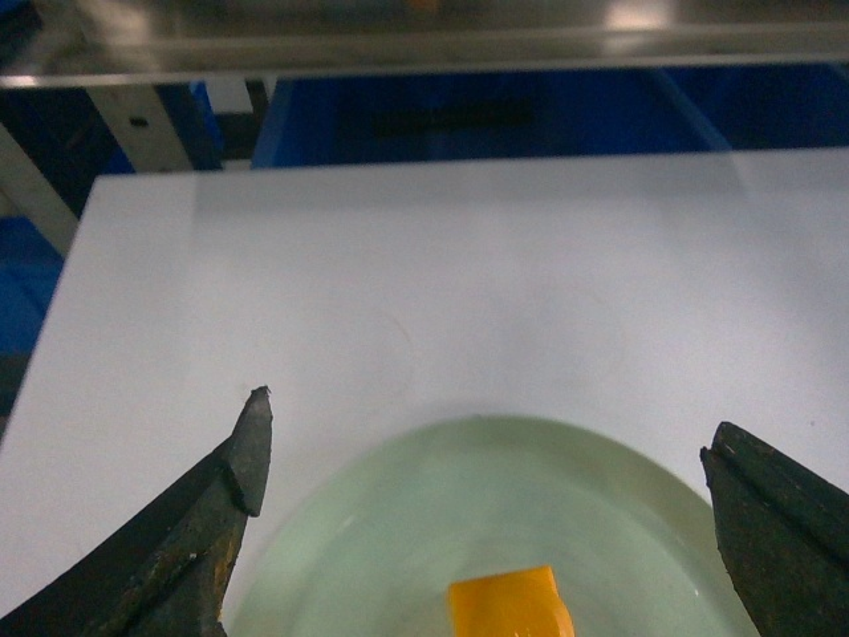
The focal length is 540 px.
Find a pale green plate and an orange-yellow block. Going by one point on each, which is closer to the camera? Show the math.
Pale green plate: pixel (482, 496), depth ≈ 19.8 cm
Orange-yellow block: pixel (508, 604), depth ≈ 13.4 cm
Comparison: 13.4 < 19.8
Answer: orange-yellow block
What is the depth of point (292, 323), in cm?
24.5
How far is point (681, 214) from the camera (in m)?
0.285
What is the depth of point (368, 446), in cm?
21.2
